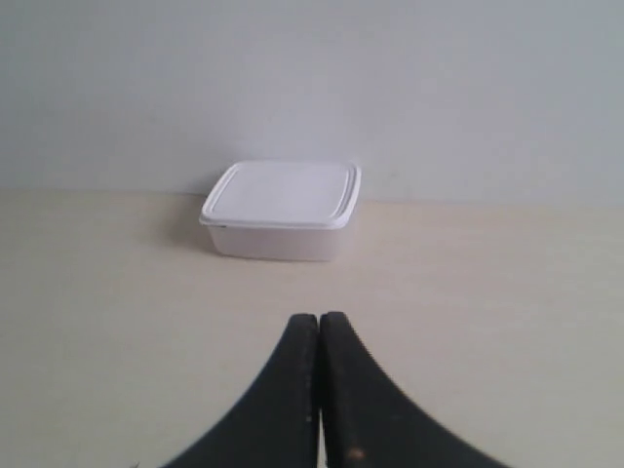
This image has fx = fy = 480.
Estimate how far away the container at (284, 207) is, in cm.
60.4
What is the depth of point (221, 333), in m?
0.515
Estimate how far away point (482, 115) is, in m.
0.559
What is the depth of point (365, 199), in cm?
67.2
